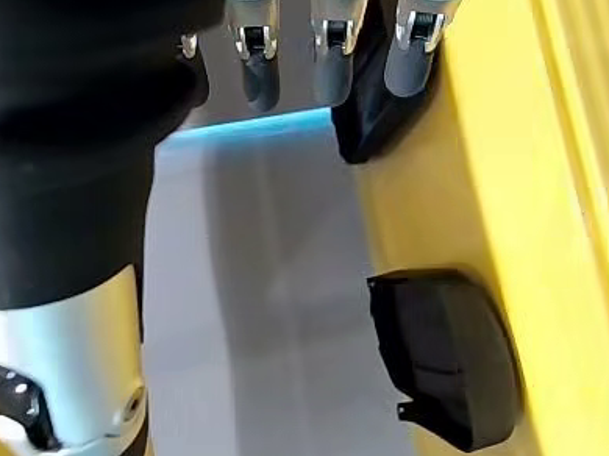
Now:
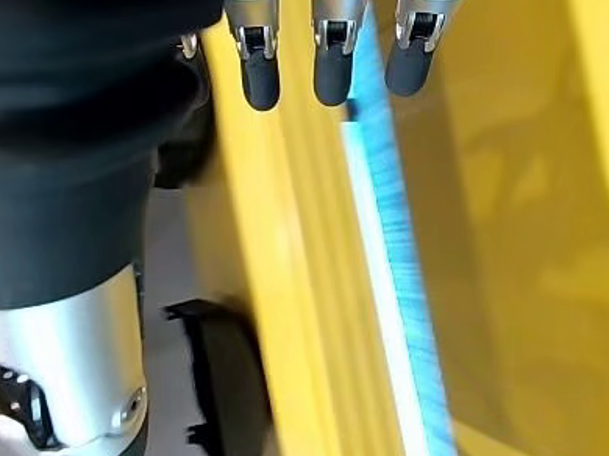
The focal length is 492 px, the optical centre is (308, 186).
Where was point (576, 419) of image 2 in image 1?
out of view
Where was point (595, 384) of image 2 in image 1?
out of view
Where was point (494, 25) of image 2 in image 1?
out of view
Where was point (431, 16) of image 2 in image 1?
on the gripper
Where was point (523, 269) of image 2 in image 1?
out of view
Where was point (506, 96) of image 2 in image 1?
out of view
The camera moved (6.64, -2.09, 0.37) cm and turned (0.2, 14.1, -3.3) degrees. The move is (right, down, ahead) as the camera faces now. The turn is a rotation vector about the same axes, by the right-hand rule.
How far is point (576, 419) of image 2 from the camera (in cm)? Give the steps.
Match in image 1: out of view, so can't triangulate
Depth ≈ 44.8 cm
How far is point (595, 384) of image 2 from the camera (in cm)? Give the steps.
Match in image 1: out of view, so can't triangulate
Depth ≈ 42.4 cm
